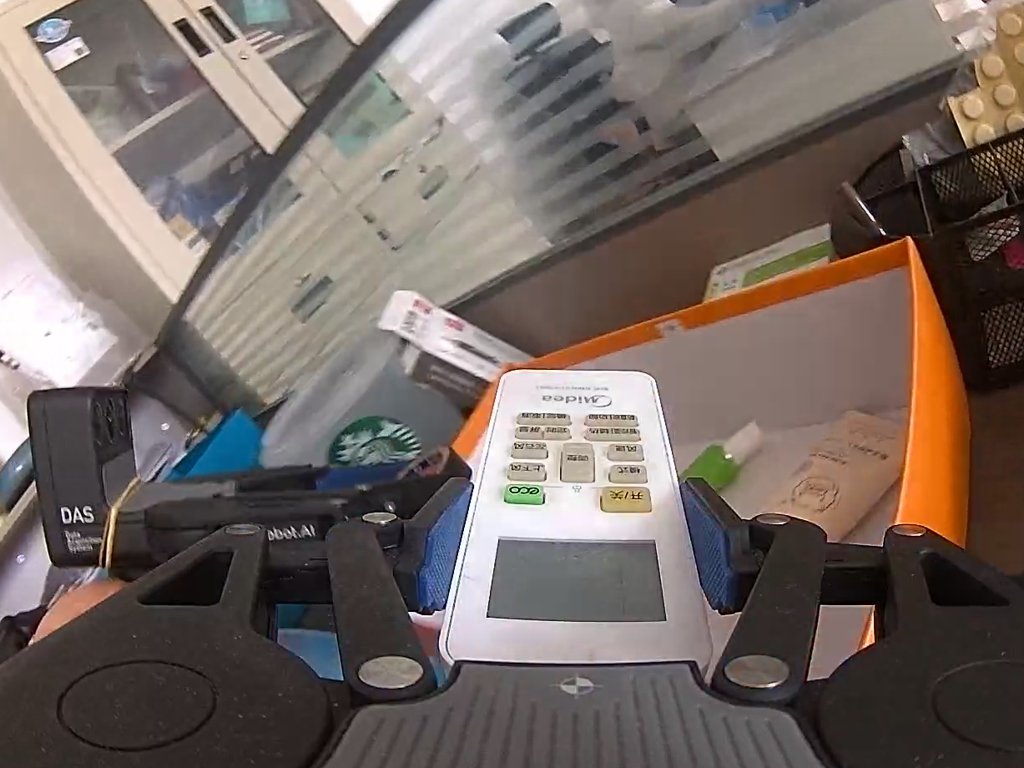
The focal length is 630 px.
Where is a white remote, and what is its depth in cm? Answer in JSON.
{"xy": [574, 506], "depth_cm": 11.4}
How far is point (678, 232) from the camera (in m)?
0.429
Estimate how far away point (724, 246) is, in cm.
42.1
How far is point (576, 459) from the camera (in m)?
0.126
